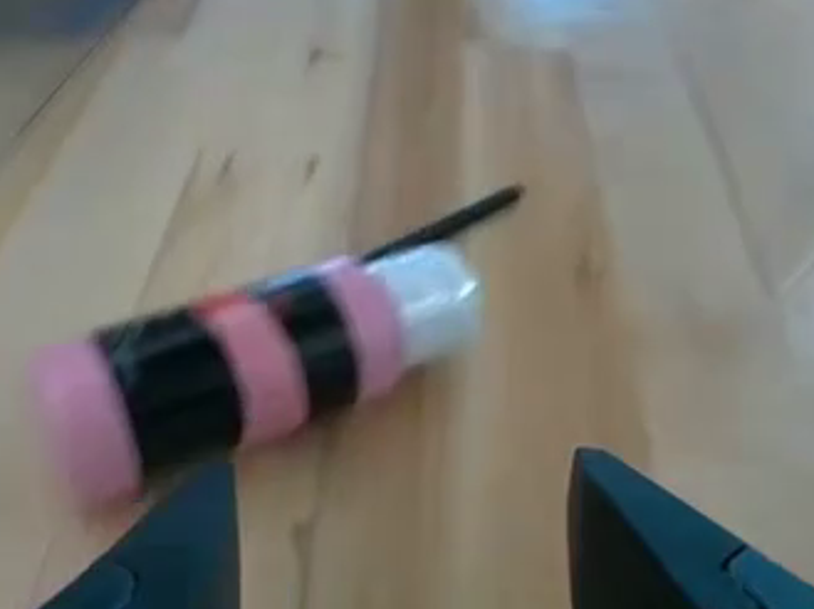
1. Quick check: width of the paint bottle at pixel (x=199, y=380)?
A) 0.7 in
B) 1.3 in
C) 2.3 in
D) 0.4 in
B) 1.3 in
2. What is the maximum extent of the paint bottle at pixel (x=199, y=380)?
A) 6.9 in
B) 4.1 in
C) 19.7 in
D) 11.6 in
B) 4.1 in
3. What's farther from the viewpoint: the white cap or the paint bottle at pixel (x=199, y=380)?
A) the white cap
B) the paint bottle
A) the white cap
